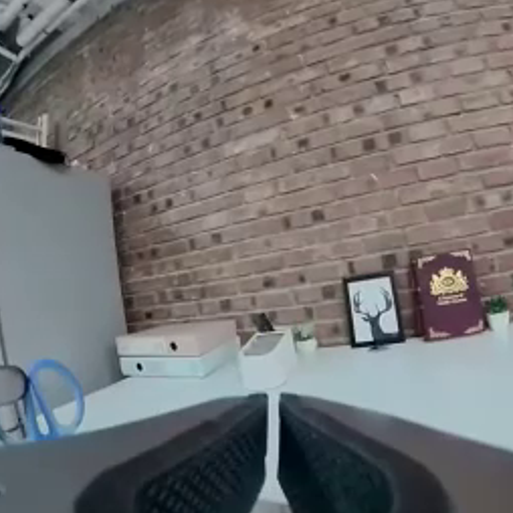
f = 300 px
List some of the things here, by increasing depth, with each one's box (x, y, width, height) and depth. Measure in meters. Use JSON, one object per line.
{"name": "white box", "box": [238, 329, 59, 63], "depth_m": 0.660}
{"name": "small potted plant", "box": [485, 295, 26, 42], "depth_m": 0.669}
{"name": "maroon book", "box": [414, 250, 71, 89], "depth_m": 0.738}
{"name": "framed deer picture", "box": [343, 273, 61, 76], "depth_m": 0.852}
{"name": "small potted plant", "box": [293, 321, 24, 34], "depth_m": 0.869}

